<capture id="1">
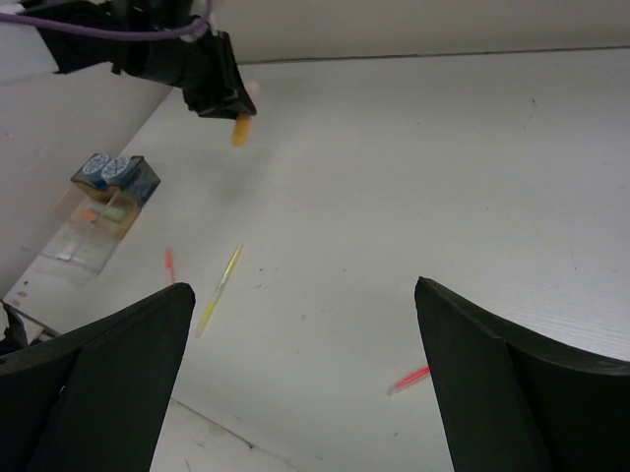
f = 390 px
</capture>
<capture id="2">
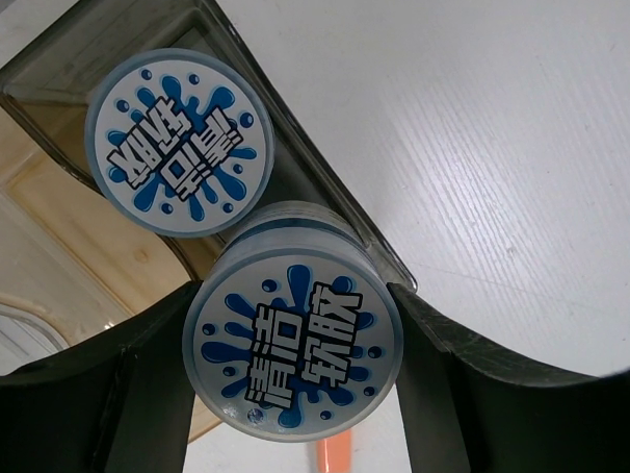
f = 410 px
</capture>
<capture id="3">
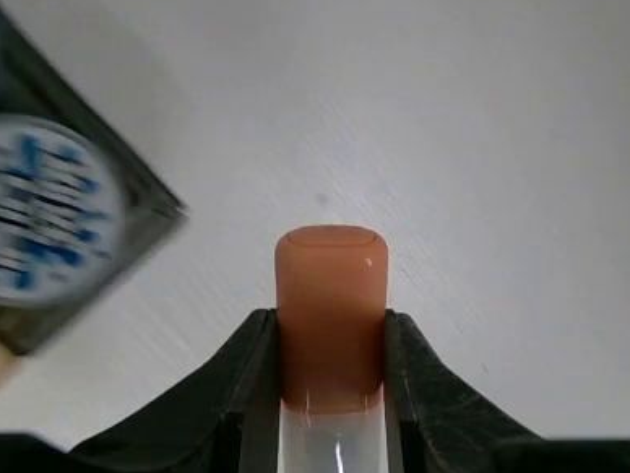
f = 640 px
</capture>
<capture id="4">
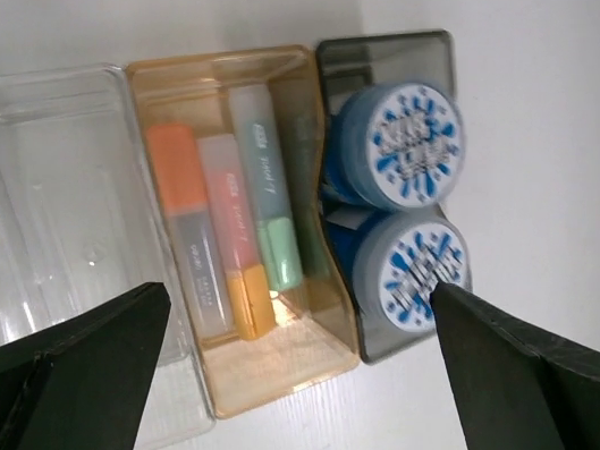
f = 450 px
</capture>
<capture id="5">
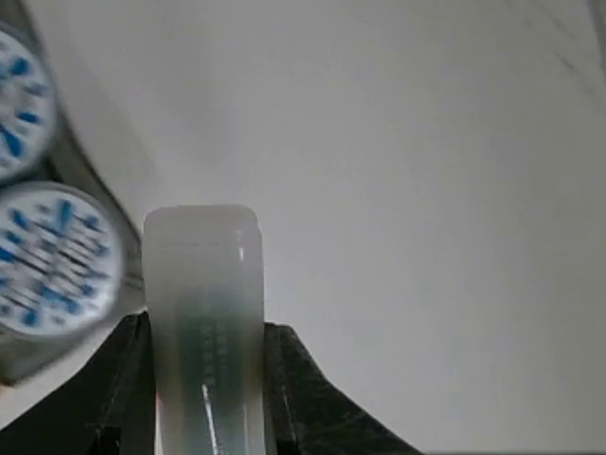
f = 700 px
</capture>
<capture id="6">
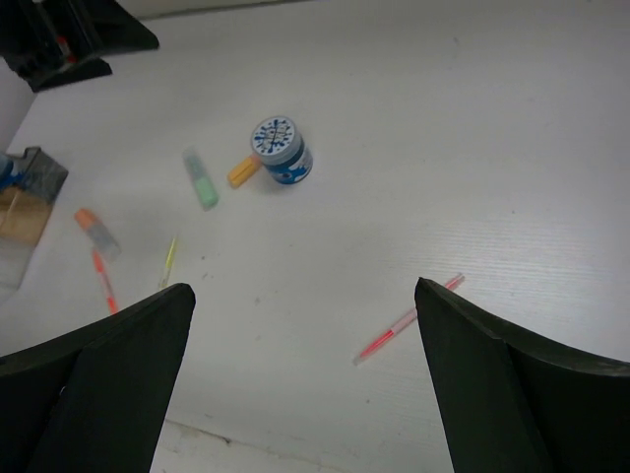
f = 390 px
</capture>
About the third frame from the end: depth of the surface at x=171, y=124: 23.7 centimetres
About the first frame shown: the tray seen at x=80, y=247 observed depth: 68.4 centimetres
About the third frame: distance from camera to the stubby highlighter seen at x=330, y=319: 13.5 centimetres
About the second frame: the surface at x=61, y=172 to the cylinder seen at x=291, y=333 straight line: 17.4 centimetres
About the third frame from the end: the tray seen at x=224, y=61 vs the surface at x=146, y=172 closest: The tray seen at x=224, y=61
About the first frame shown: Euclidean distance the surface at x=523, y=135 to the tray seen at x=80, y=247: 74.3 centimetres
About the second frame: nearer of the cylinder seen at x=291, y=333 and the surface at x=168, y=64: The cylinder seen at x=291, y=333
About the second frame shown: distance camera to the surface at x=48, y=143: 14.7 centimetres
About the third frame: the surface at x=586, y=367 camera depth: 41.1 centimetres
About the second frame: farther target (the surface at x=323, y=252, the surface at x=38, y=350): The surface at x=38, y=350
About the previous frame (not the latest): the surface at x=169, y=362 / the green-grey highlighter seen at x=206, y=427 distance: 1.8 centimetres
